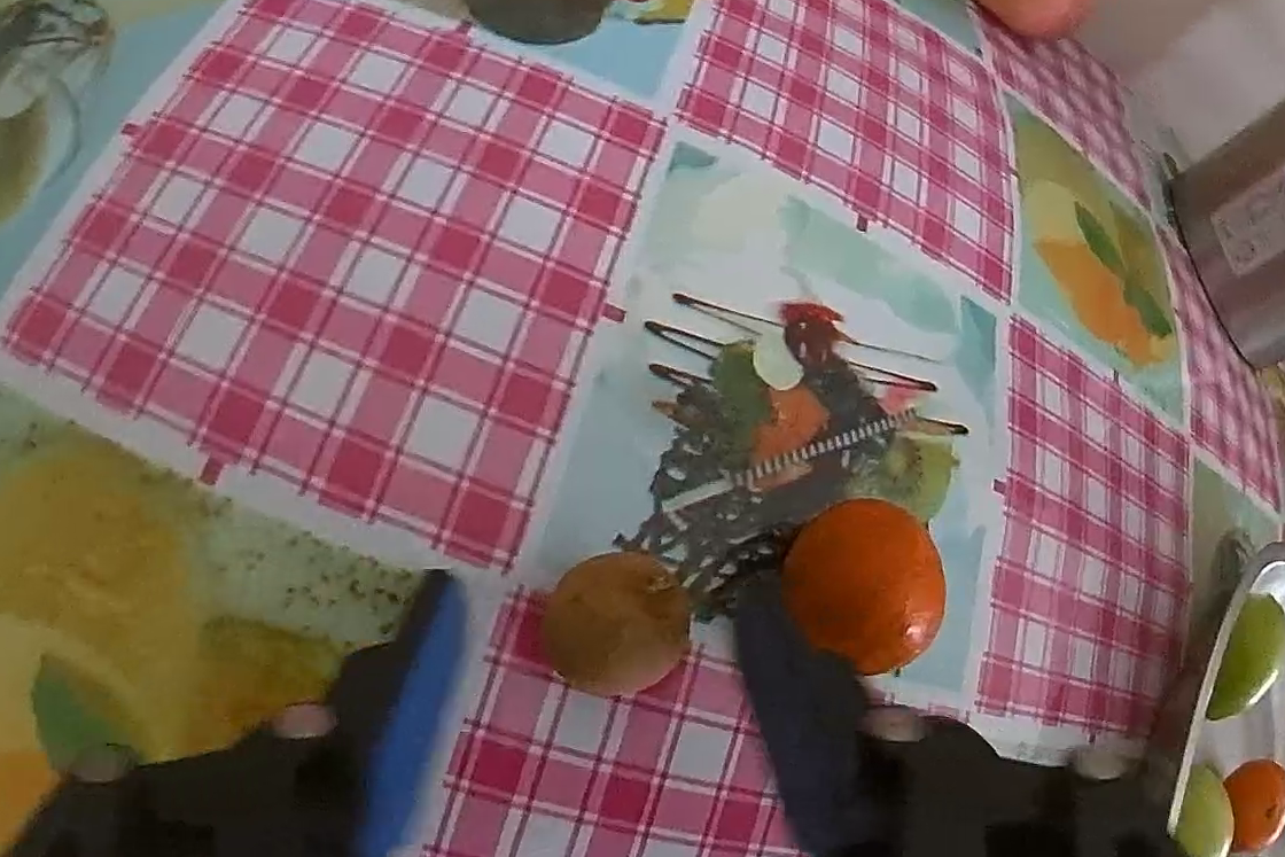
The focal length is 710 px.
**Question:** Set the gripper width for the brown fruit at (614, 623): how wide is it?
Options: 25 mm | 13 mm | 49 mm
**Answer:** 25 mm

